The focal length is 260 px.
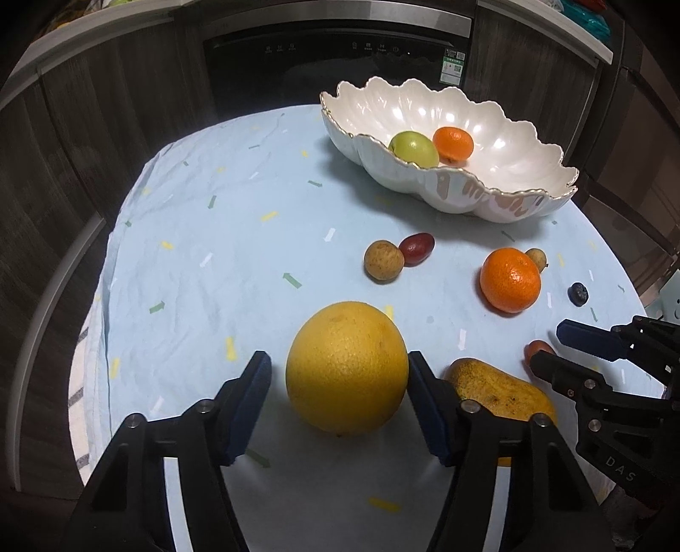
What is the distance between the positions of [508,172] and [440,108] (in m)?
0.136

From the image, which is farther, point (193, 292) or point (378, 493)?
point (193, 292)

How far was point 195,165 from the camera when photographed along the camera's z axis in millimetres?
256

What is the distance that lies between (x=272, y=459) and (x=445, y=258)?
0.174 meters

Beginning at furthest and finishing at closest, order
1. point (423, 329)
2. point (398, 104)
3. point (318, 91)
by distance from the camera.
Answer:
point (318, 91), point (398, 104), point (423, 329)

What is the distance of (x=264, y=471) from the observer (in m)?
0.105

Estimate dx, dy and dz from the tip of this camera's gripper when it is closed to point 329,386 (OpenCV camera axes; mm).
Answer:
(-2, 0, -43)

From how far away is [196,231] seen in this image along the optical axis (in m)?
0.195

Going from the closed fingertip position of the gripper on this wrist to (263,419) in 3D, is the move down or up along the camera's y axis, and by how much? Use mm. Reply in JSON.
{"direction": "down", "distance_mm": 34}

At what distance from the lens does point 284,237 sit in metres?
0.191

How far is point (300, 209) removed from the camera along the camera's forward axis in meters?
0.209

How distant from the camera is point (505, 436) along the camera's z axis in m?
0.061

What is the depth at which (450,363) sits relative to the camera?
5.47 inches

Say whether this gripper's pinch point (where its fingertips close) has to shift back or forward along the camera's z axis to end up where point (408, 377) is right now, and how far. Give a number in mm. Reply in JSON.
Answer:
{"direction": "back", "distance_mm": 26}

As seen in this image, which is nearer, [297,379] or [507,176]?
[297,379]

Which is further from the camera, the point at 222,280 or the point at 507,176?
the point at 507,176

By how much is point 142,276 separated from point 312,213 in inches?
5.92

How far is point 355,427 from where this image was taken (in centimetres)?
9.0

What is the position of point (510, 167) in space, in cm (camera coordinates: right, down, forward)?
(21.9, -15.2, 25.1)

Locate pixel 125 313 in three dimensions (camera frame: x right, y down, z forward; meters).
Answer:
(-0.160, 0.019, 0.150)

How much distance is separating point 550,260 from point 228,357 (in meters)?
0.272

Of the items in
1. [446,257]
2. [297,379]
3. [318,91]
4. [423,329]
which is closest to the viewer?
[297,379]

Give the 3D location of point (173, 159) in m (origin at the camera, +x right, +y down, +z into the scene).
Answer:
(-0.220, -0.174, 0.270)

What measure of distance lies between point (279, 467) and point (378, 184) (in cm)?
23.5

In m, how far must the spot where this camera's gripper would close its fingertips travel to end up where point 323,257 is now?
0.077

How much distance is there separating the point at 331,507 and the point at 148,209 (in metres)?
0.293

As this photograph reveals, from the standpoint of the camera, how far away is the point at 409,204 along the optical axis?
216mm
